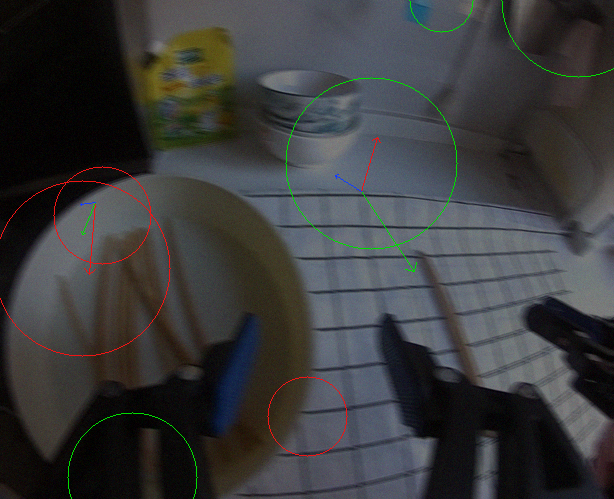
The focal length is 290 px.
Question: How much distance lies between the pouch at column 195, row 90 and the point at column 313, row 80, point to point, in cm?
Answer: ~16.8 centimeters

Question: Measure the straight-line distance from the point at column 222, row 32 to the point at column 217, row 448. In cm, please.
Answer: ~46.2 centimeters

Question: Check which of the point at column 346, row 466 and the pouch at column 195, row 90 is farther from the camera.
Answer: the pouch at column 195, row 90

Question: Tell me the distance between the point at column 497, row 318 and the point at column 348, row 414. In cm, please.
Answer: ~21.9 centimeters

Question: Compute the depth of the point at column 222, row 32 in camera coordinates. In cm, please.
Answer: ~28.5 centimeters

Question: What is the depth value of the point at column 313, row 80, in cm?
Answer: ~33.2 centimeters

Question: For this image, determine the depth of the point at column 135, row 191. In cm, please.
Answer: ~24.7 centimeters

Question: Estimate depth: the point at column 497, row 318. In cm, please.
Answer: ~28.7 centimeters

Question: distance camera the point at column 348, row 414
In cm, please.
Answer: ~22.3 centimeters

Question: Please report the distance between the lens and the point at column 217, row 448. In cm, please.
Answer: ~17.5 centimeters

